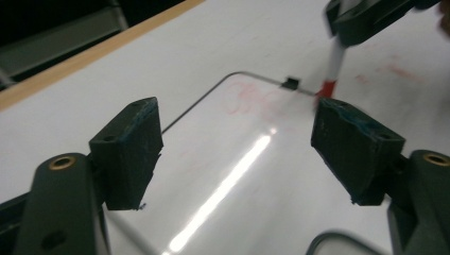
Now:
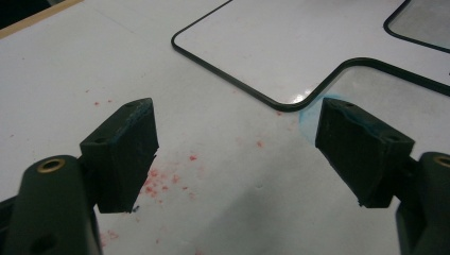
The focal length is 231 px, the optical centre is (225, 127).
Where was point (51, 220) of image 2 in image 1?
on the gripper
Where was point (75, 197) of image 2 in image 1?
on the gripper
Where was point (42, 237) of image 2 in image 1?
on the gripper
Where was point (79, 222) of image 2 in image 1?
on the gripper
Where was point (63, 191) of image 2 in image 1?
on the gripper
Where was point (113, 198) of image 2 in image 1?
on the gripper
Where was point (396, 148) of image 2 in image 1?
on the gripper
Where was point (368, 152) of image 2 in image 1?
on the gripper
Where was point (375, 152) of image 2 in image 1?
on the gripper
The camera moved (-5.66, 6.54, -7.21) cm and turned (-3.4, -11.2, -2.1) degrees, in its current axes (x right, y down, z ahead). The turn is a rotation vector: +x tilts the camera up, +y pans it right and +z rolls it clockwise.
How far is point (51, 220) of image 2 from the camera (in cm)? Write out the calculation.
In image 1: it moves with the camera, so can't triangulate
Depth by eye ~ 5.6 cm
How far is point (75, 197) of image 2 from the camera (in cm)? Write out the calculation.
In image 1: it moves with the camera, so can't triangulate
Depth by eye ~ 6.3 cm
